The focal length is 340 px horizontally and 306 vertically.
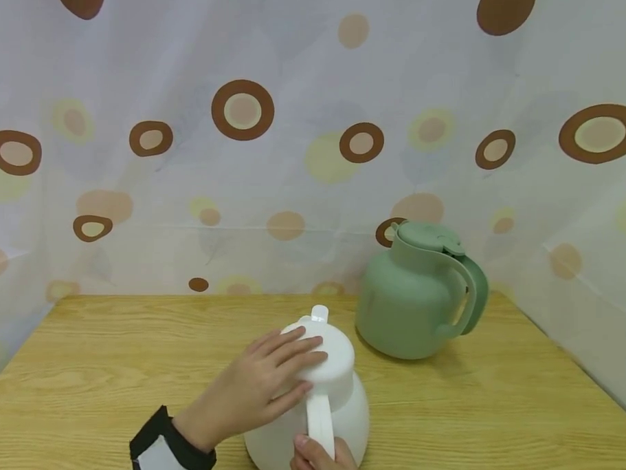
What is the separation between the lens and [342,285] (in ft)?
2.510

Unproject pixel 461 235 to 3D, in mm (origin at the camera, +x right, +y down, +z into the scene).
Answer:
(298, 1, 744)

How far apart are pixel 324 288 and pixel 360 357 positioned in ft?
0.627

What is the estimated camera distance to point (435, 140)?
0.614 meters

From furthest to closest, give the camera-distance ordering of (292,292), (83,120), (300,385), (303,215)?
(292,292) > (303,215) > (83,120) > (300,385)

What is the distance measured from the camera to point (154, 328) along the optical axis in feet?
2.069

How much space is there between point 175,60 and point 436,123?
427mm

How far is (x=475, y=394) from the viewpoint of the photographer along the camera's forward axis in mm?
581

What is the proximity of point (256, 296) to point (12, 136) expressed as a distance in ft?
1.766

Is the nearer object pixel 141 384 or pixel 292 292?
pixel 141 384

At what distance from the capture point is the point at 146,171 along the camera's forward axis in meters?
0.567

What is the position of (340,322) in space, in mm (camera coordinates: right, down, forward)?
(53, 196, 706)

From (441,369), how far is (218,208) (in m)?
0.506

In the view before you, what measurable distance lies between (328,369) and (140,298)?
51.2 cm

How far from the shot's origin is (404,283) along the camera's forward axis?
56.7cm

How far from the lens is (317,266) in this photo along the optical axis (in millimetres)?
729

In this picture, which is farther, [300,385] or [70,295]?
[70,295]

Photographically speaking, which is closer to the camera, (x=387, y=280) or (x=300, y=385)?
(x=300, y=385)

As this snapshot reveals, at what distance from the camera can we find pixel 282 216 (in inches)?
25.88

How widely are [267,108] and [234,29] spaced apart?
12.6 centimetres

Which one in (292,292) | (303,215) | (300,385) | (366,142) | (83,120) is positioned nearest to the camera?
(300,385)

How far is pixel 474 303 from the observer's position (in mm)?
503

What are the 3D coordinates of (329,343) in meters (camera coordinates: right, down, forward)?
(0.017, 0.133, 0.383)
